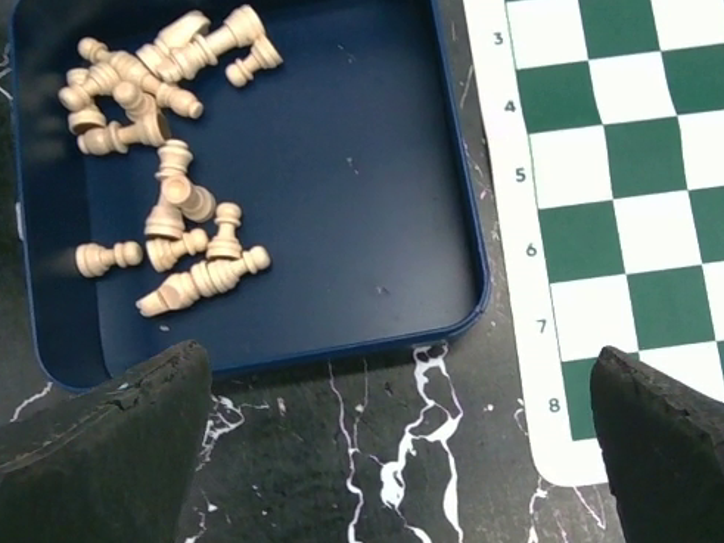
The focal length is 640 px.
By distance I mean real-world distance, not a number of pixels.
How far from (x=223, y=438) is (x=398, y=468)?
0.276 feet

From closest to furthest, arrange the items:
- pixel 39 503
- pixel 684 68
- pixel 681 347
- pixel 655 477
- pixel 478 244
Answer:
pixel 39 503 → pixel 655 477 → pixel 478 244 → pixel 681 347 → pixel 684 68

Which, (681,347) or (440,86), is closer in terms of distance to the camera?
(681,347)

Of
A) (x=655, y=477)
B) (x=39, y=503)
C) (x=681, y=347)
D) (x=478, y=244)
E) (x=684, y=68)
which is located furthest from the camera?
(x=684, y=68)

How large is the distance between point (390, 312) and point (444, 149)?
3.32 inches

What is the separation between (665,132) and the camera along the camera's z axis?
0.999 ft

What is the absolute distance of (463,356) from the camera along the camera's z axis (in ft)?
0.981

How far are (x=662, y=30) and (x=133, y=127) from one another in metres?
0.268

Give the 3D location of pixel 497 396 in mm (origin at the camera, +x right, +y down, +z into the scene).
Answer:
(64, 58, 294)

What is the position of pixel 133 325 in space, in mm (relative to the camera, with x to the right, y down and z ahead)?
(-110, 26, 315)

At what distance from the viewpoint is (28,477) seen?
81 millimetres

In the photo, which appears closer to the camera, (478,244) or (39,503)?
(39,503)

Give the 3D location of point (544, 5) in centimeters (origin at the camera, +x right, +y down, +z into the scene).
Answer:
(9.4, -13.6, 32.2)

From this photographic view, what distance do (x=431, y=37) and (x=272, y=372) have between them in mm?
183

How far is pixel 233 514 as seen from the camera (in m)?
0.299

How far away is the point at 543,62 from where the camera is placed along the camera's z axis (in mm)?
317

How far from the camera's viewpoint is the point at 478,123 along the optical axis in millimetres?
316

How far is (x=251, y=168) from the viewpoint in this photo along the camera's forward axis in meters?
0.323

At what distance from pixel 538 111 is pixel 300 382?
17.7 cm

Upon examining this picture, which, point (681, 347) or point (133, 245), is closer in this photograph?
point (681, 347)

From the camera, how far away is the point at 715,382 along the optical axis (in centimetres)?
28.4

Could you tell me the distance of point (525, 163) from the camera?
1.013ft
